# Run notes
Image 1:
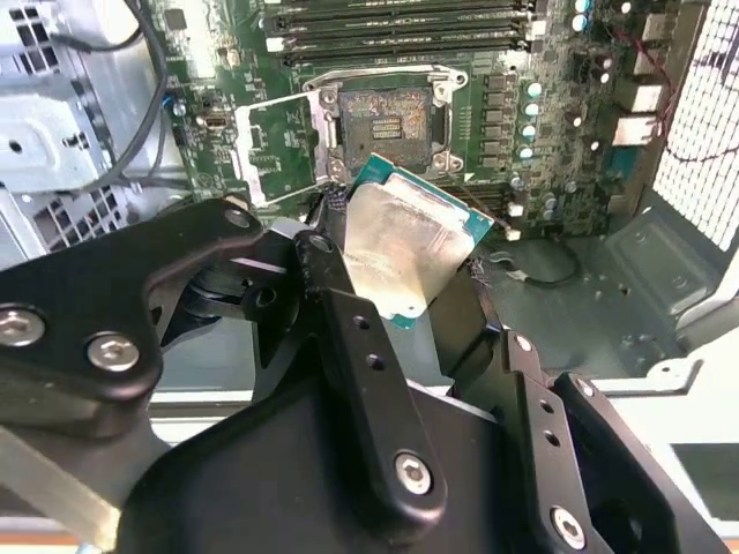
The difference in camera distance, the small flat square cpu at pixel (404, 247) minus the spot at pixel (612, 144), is -131 mm.
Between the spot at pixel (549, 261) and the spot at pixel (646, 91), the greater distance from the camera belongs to the spot at pixel (549, 261).
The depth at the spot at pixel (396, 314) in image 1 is 160 mm.
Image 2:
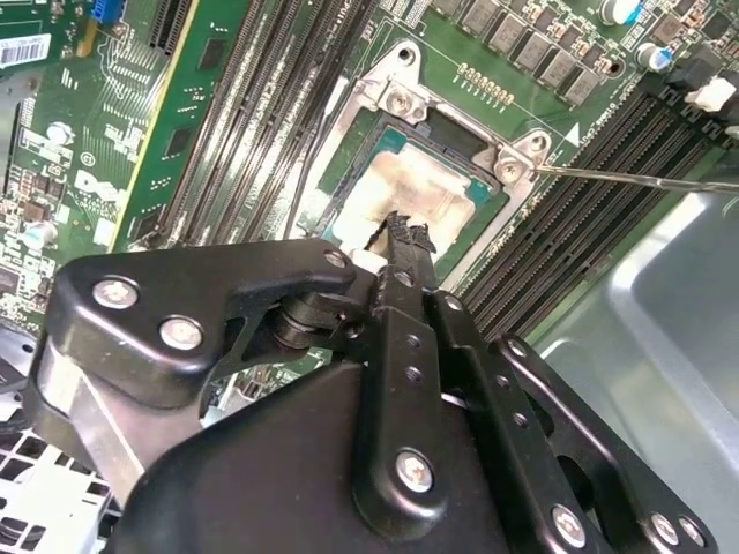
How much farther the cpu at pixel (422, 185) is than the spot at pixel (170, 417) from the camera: 96 mm.
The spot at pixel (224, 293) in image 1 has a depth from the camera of 103 mm.
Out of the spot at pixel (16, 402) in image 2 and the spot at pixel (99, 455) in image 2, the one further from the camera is the spot at pixel (16, 402) in image 2.
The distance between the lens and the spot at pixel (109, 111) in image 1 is 311 mm.
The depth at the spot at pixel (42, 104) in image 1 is 217 mm.
